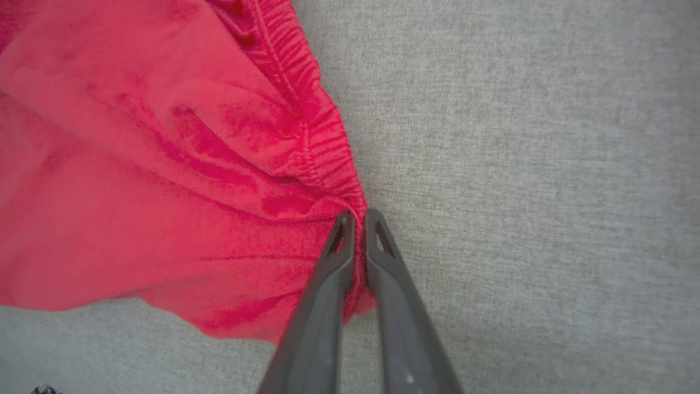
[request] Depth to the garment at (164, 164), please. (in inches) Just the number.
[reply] 5.2
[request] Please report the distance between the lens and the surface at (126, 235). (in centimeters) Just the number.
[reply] 13.8
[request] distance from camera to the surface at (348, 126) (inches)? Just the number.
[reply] 4.7
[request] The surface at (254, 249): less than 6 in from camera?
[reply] Yes
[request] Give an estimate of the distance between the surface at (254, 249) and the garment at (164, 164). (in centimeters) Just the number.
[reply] 6.5
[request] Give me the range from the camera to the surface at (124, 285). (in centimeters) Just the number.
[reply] 13.4
